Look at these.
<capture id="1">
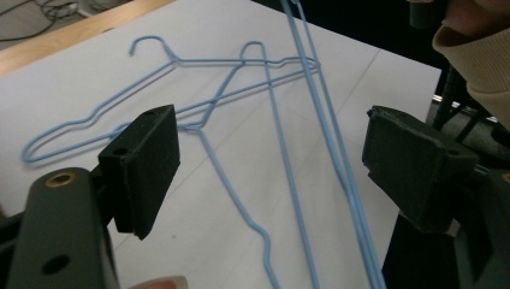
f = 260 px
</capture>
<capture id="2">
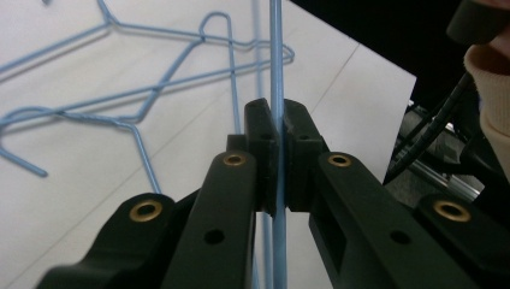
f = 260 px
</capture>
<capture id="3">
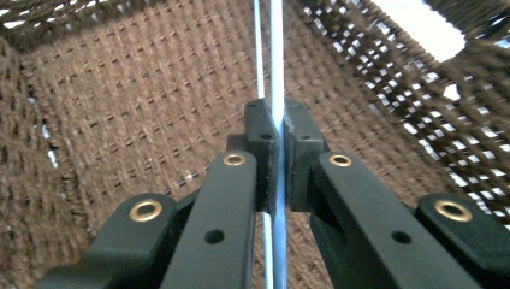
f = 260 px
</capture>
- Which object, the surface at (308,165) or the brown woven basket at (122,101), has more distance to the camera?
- The brown woven basket at (122,101)
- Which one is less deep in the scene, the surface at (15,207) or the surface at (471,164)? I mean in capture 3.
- The surface at (15,207)
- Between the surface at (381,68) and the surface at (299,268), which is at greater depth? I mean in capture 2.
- The surface at (381,68)
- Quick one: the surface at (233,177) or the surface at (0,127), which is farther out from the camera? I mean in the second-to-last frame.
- The surface at (0,127)
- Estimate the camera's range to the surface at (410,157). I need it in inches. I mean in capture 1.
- Approximately 3.2 in
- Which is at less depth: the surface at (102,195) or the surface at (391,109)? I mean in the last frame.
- The surface at (102,195)
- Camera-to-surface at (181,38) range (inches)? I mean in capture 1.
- Approximately 17.2 in
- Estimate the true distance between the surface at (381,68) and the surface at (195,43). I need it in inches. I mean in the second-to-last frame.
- Approximately 11.1 in
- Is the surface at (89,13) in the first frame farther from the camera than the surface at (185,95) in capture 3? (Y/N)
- Y
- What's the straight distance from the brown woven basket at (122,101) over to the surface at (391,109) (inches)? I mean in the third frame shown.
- Approximately 8.9 in
